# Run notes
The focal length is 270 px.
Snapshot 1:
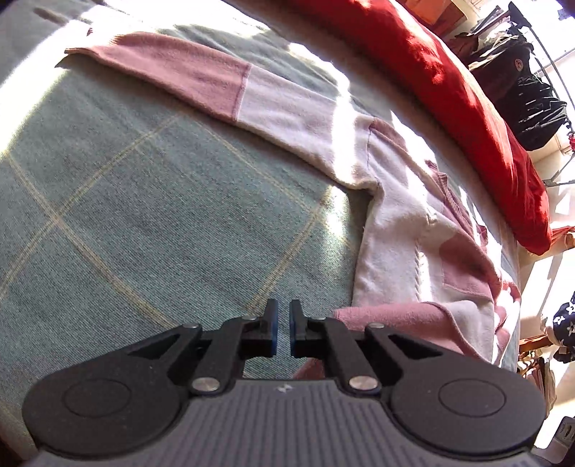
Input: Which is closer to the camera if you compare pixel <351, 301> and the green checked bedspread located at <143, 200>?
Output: The green checked bedspread located at <143, 200>.
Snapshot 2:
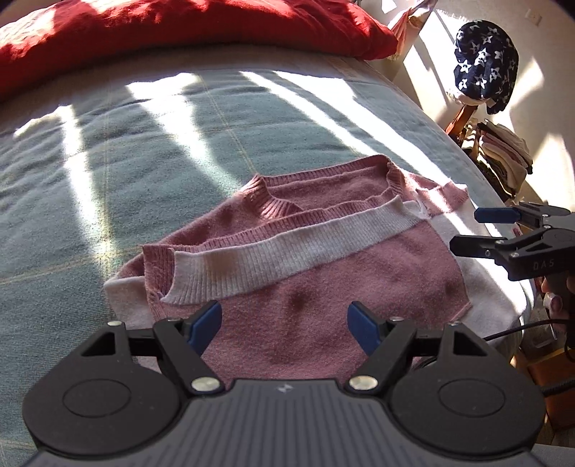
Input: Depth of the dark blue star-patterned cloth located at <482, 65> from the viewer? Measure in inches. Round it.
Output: 24in.
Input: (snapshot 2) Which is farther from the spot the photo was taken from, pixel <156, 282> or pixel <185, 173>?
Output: Pixel <185, 173>.
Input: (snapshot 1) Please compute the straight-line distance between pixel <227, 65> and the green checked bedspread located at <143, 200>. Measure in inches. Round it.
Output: 8in.
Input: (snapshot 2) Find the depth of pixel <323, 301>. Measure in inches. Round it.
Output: 8in.
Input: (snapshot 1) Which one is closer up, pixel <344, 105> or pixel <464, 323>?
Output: Pixel <464, 323>.
